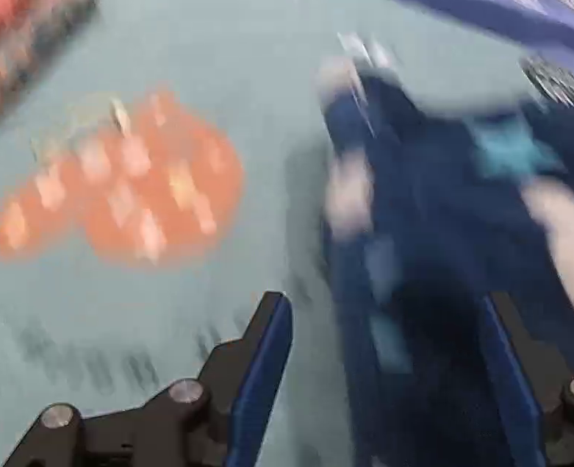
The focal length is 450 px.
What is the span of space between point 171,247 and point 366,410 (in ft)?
0.386

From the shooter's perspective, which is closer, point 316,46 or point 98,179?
point 98,179

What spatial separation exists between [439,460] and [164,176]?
0.188 m

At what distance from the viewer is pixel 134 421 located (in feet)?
0.251

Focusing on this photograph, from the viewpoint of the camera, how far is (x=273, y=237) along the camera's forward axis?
20.7 centimetres

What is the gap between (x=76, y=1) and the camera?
331 millimetres

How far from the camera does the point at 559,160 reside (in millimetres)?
208

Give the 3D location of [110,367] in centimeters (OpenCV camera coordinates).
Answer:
(-7.3, 5.4, 16.8)

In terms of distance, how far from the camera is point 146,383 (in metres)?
0.164

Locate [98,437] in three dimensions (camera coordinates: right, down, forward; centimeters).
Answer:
(-3.7, 3.8, 7.4)

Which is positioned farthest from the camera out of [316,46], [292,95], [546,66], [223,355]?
[546,66]

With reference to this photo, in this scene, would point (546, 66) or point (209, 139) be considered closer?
point (209, 139)

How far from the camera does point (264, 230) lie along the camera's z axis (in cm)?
20.9

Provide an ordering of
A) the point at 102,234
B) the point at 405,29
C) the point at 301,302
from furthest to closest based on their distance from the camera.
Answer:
the point at 405,29
the point at 102,234
the point at 301,302

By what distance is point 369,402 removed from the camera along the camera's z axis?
124 mm

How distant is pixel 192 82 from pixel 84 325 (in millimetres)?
176

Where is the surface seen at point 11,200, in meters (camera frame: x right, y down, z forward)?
(-0.174, -0.015, 0.243)

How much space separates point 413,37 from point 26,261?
1.143ft

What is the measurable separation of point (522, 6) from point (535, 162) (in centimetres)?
60.8

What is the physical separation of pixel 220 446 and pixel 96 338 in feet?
0.414

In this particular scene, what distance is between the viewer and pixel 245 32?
32.4cm

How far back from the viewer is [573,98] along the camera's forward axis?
384 millimetres

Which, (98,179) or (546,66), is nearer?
(98,179)
